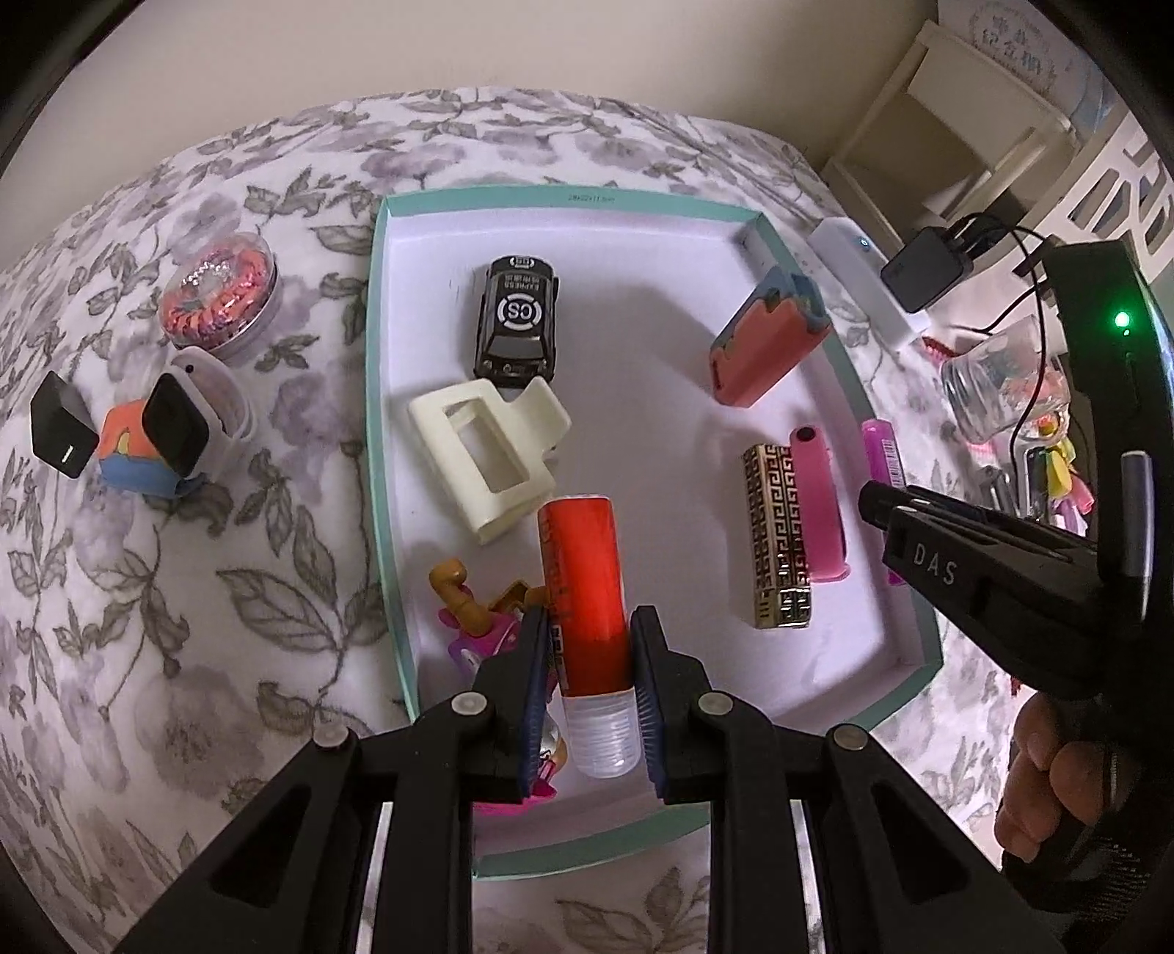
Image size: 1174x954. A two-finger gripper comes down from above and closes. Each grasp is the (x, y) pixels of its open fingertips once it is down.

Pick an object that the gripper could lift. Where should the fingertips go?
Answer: [[420, 388], [572, 537]]

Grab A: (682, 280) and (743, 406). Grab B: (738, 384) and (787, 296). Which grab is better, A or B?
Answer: B

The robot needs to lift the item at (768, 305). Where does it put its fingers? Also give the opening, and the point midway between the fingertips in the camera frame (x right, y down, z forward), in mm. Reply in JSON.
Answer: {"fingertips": [[716, 305], [816, 375]], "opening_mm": 55, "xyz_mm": [80, -72, 176]}

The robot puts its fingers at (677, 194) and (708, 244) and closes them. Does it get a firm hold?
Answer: No

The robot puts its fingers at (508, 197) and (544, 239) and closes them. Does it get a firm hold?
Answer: Yes

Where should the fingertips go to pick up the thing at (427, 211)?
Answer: [[335, 451], [429, 376]]

